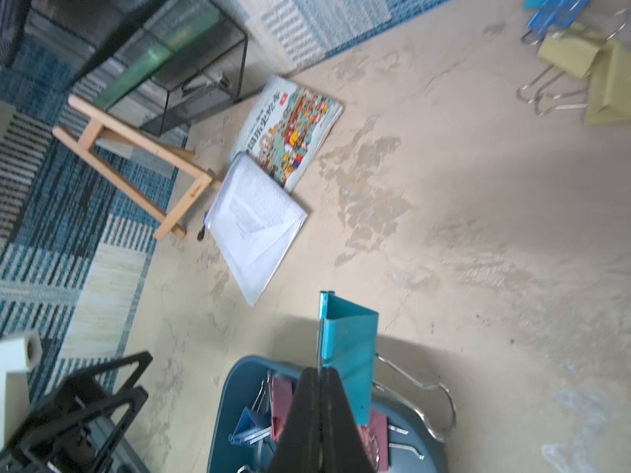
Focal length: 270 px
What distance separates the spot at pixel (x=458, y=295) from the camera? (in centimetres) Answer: 25.9cm.
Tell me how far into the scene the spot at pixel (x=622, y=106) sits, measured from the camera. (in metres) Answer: That's 0.208m.
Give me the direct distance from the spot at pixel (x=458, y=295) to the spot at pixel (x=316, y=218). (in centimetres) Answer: The distance is about 21.1cm.
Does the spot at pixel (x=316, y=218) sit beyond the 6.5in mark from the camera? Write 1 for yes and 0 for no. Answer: 1
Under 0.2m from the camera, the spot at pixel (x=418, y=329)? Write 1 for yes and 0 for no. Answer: 0
